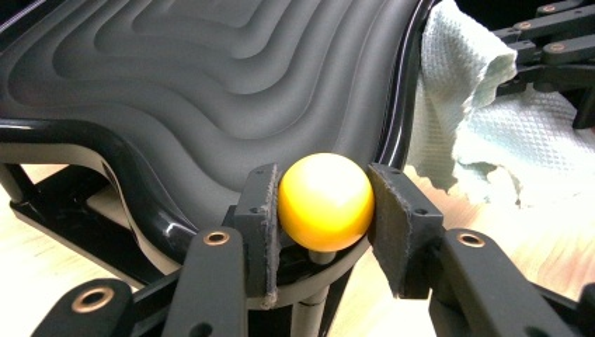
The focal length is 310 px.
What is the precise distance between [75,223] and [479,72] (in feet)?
0.926

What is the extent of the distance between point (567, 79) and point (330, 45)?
117mm

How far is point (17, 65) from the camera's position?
0.185 meters

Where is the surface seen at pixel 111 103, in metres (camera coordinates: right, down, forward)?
(-0.104, -0.037, 0.169)

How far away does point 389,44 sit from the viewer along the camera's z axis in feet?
0.593

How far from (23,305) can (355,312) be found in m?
0.216

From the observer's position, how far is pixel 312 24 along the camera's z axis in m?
0.195

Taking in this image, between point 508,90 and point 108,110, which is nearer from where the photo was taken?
point 508,90

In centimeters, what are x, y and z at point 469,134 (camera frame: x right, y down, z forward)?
(9.0, -1.8, 15.9)

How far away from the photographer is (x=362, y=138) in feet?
0.496

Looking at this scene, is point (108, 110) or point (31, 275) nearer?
point (108, 110)

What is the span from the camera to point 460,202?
294 mm

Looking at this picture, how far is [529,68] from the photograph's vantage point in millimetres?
136

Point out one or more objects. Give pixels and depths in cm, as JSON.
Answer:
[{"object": "yellow ball", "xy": [324, 202], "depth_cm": 8.6}]

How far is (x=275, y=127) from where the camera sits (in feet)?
0.524

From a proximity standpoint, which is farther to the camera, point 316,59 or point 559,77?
point 316,59

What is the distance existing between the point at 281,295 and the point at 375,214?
39 mm

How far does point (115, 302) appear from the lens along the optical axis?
5.4 cm
